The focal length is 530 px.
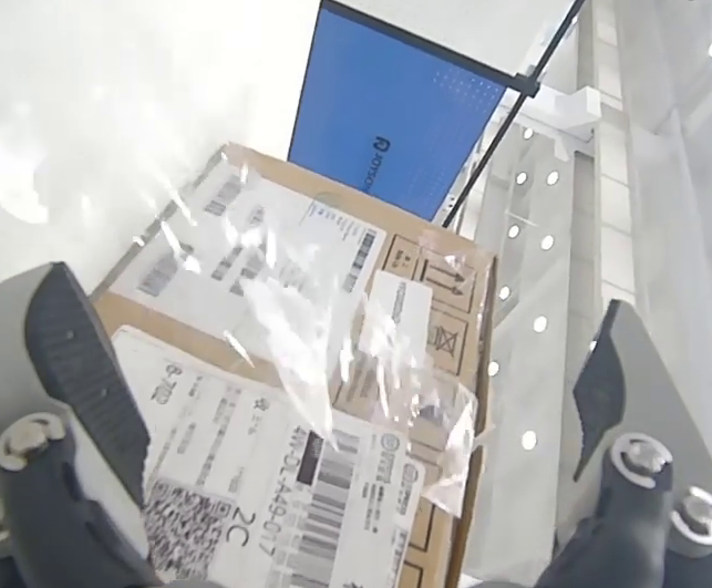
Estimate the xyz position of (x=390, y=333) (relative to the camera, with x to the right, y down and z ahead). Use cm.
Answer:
(1.6, 1.8, 23.7)

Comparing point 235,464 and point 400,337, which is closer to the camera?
point 235,464

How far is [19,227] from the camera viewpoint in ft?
0.490

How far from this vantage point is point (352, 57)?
8.015ft

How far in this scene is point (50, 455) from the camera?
0.075m

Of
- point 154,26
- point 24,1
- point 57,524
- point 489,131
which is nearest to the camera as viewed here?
point 57,524

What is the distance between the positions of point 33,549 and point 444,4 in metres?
2.479

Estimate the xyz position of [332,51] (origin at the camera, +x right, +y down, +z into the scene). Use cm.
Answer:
(-10.8, -114.6, 245.5)

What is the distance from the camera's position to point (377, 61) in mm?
2425

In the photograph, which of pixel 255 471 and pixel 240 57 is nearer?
pixel 255 471

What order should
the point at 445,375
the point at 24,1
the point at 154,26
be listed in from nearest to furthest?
1. the point at 24,1
2. the point at 154,26
3. the point at 445,375

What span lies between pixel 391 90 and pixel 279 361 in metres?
2.512

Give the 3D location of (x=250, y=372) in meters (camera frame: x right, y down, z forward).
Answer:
(-0.040, 0.030, 0.205)

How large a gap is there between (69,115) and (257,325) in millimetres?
105

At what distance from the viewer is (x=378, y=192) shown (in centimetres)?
297.5

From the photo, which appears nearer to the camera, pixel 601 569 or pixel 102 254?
pixel 601 569

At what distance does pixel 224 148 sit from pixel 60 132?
0.455 feet

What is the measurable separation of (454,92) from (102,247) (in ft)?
8.105

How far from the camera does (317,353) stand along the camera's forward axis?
0.723ft

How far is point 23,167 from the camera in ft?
0.458

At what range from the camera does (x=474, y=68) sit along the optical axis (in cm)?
232.4

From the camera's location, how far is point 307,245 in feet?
0.841
